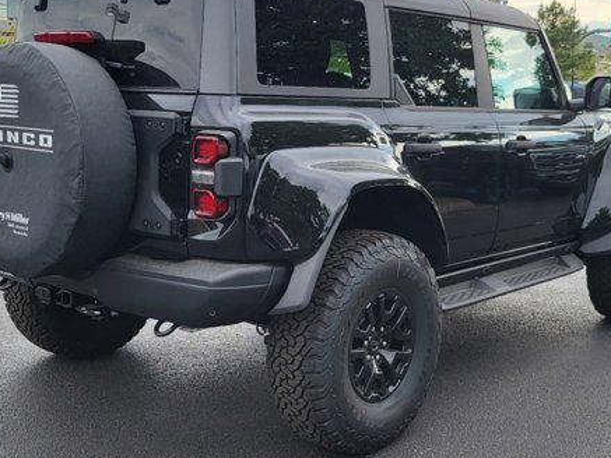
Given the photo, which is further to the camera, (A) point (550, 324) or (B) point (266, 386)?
(A) point (550, 324)

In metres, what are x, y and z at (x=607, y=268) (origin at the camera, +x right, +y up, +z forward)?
(1.89, -0.25, 5.65)

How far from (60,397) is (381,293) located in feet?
5.57

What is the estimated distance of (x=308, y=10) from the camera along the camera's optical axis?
3.79 meters

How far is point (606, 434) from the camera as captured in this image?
3996mm

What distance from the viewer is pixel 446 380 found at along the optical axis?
4.72 meters

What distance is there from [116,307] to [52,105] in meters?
0.84

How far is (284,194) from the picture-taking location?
3.43 metres

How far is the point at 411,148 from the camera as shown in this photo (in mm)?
4092

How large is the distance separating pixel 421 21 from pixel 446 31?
0.25 meters

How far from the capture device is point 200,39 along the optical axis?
347cm

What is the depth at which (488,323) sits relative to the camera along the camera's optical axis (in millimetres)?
5920

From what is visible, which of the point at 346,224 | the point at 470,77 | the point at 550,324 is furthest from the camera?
the point at 550,324

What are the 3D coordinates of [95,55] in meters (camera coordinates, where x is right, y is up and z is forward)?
(-0.87, 0.72, 3.69)

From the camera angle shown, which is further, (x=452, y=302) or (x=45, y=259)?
(x=452, y=302)

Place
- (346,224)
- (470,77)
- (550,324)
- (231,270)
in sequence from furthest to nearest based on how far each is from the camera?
(550,324)
(470,77)
(346,224)
(231,270)

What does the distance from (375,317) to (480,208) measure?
1082 mm

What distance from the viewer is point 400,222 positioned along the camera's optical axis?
167 inches

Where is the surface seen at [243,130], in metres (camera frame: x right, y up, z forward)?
(-0.23, 0.37, 3.34)

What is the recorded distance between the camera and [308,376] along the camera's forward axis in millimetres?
3471

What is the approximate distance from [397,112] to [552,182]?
1426mm

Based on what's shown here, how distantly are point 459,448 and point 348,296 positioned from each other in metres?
0.87
